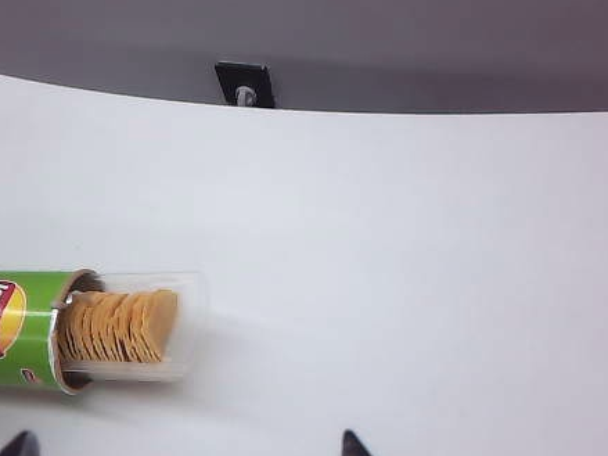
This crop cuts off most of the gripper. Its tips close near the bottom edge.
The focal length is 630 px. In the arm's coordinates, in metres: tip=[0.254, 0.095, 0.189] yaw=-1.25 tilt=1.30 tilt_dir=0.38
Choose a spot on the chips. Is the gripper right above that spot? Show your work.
Chips: pixel (121, 326)
Spot straight below the gripper: below the image
Offset right in the image ≈ -0.098 m
Offset up in the image ≈ 0.132 m
Image right, in the arm's axes = (cos(yaw), sin(yaw)) = (cos(-1.25), sin(-1.25)) = (0.315, -0.949)
Image up, in the arm's axes = (-sin(yaw), cos(yaw)) = (0.949, 0.315)
Move = offset right * image right + offset up * image up = -0.098 * (0.315, -0.949) + 0.132 * (0.949, 0.315) = (0.094, 0.135) m
Goal = tip + move = (0.254, 0.095) + (0.094, 0.135) = (0.348, 0.230) m
Length of the move = sqrt(0.094^2 + 0.135^2) = 0.165 m
Lined up (within 0.02 m)? 0.165 >= 0.02, so no
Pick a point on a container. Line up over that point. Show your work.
Container: pixel (189, 307)
Spot straight below the gripper: below the image
Offset right in the image ≈ -0.084 m
Offset up in the image ≈ 0.180 m
Image right, in the arm's axes = (cos(yaw), sin(yaw)) = (cos(-1.25), sin(-1.25)) = (0.315, -0.949)
Image up, in the arm's axes = (-sin(yaw), cos(yaw)) = (0.949, 0.315)
Move = offset right * image right + offset up * image up = -0.084 * (0.315, -0.949) + 0.180 * (0.949, 0.315) = (0.144, 0.136) m
Goal = tip + move = (0.254, 0.095) + (0.144, 0.136) = (0.398, 0.231) m
Length of the move = sqrt(0.144^2 + 0.136^2) = 0.198 m
Lined up before moving (within 0.02 m)? 0.198 >= 0.02, so no
